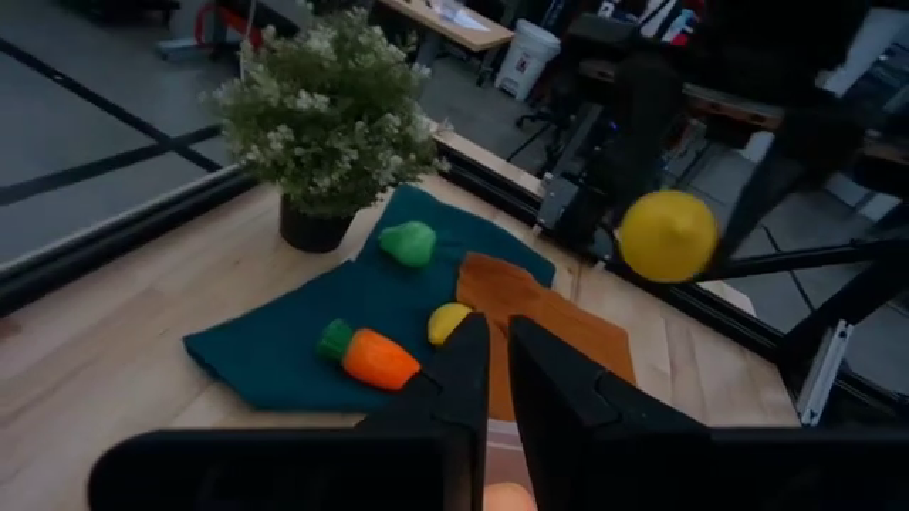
In the photo, the dark green cloth @ (270, 354) appears, relative to the green ball, more to the left.
For the green ball versus the orange carrot in the camera frame, the vertical direction is up.
In image terms, the vertical direction the dark green cloth @ (270, 354) must move to reach the green ball is up.
